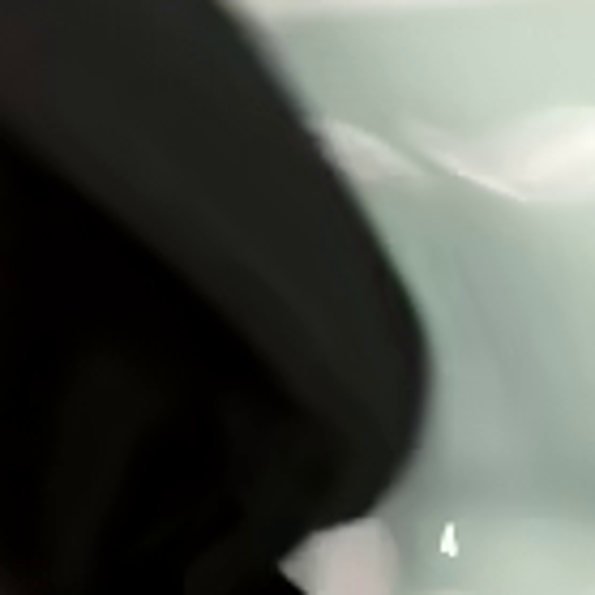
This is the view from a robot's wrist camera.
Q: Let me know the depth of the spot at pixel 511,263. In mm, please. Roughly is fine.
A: Maybe 137 mm.
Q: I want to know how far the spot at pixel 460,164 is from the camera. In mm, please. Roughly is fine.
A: 136 mm.
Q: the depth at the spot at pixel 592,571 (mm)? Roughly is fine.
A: Maybe 149 mm.
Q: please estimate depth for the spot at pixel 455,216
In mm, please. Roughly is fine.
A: I'd estimate 141 mm.
